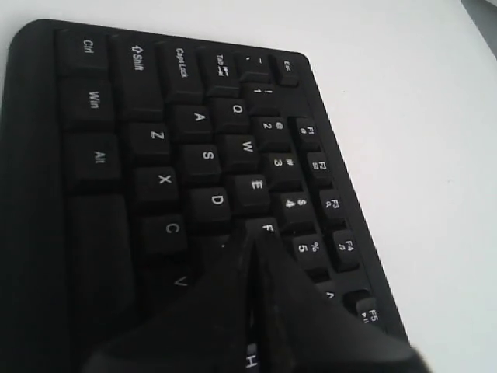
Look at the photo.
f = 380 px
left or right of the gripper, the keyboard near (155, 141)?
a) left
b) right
a
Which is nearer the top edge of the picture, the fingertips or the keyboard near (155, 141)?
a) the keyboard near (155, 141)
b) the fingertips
a
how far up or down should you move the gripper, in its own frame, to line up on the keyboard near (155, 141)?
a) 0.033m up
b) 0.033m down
a
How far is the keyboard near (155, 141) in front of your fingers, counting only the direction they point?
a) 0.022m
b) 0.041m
b
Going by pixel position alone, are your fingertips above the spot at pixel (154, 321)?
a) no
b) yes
b
